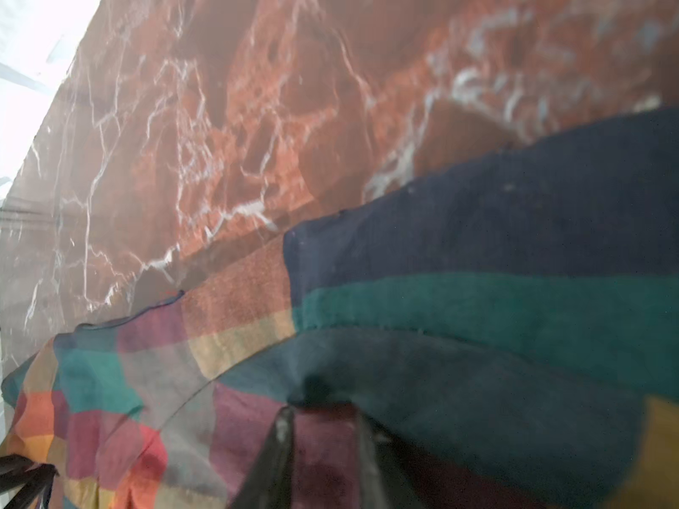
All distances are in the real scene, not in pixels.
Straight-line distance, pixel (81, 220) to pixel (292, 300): 264 millimetres.
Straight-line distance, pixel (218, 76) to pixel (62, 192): 258 millimetres.
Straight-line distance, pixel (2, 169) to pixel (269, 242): 600 millimetres.
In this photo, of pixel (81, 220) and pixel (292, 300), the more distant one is pixel (81, 220).
